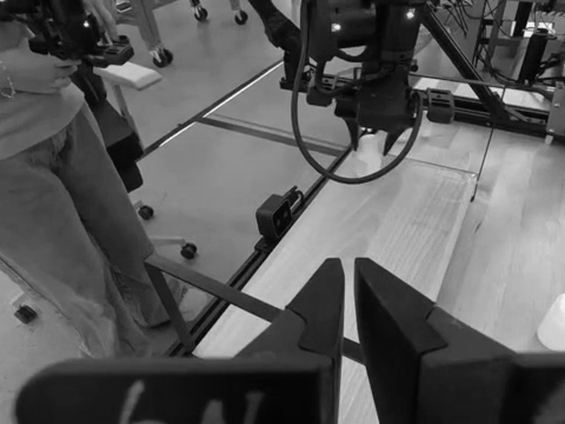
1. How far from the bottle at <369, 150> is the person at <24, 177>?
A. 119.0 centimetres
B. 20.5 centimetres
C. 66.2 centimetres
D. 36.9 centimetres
C.
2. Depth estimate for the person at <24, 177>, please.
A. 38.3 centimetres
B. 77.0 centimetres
B.
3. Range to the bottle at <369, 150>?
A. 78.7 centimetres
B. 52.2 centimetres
B.
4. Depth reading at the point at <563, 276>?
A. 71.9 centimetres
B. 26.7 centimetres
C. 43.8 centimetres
C.
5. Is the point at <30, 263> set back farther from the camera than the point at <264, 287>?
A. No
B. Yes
B.
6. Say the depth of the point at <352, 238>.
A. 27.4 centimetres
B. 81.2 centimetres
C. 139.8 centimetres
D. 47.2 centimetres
D.
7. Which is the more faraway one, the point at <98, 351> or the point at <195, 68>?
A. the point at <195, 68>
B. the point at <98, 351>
A.
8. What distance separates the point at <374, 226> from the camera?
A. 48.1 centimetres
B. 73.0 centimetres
A.
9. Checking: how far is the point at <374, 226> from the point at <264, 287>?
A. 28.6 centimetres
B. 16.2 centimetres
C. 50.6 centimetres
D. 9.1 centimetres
B.
